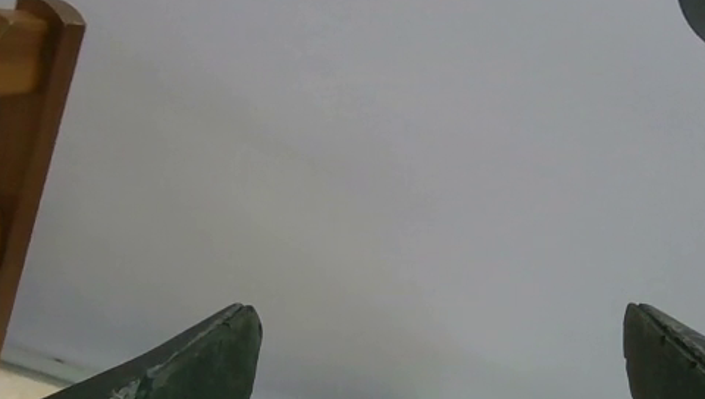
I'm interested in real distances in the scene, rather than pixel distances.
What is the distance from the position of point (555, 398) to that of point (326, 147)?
315 mm

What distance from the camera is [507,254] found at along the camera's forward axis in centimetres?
51.7

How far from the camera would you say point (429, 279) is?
1.732 feet

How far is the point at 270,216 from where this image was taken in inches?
20.25

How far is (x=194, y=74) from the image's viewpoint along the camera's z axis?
47.9cm

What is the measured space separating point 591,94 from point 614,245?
13.2 cm

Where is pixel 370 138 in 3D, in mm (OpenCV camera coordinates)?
(16, -46, 489)

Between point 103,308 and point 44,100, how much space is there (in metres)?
0.253

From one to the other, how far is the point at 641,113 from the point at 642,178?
54 millimetres

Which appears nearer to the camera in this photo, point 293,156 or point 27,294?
point 293,156

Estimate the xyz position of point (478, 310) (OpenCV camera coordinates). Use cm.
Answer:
(10.9, 9.6, 53.7)

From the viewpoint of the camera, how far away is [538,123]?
479mm

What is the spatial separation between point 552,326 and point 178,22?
15.15 inches

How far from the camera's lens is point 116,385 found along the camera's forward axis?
99mm

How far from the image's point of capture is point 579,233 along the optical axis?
0.509 m

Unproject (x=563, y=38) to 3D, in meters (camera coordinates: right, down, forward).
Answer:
(0.155, -0.118, 0.456)

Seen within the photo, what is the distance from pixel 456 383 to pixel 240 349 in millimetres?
461

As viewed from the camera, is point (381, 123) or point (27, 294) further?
point (27, 294)

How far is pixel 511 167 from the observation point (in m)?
0.492

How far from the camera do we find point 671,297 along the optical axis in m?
0.525

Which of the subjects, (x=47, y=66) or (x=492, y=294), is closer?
(x=47, y=66)

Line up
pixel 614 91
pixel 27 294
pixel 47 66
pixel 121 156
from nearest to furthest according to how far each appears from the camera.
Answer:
pixel 47 66 < pixel 614 91 < pixel 121 156 < pixel 27 294

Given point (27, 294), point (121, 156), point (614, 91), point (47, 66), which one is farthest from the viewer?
point (27, 294)
